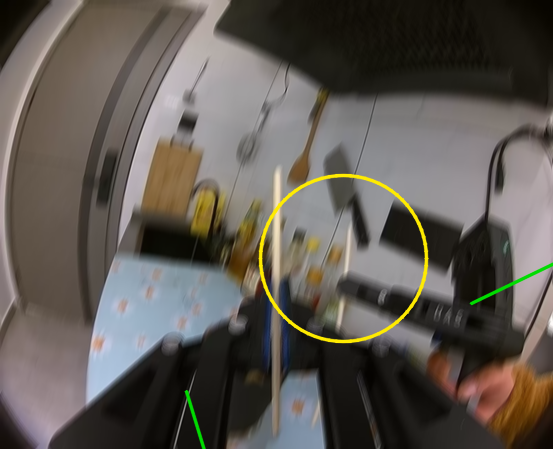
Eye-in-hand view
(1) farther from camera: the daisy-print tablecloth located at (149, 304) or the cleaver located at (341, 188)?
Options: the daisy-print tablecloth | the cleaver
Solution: the cleaver
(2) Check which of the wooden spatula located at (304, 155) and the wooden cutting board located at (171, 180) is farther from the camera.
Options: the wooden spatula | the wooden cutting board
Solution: the wooden cutting board
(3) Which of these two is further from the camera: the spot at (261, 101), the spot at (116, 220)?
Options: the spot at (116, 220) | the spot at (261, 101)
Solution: the spot at (261, 101)
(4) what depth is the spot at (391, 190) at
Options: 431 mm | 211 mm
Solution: 431 mm
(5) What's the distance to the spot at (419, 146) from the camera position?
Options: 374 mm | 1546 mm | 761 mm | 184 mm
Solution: 374 mm
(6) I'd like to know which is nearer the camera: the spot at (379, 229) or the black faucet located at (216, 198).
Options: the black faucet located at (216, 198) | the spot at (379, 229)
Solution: the spot at (379, 229)
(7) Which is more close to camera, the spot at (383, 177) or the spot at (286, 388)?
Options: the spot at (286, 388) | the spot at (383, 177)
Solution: the spot at (286, 388)
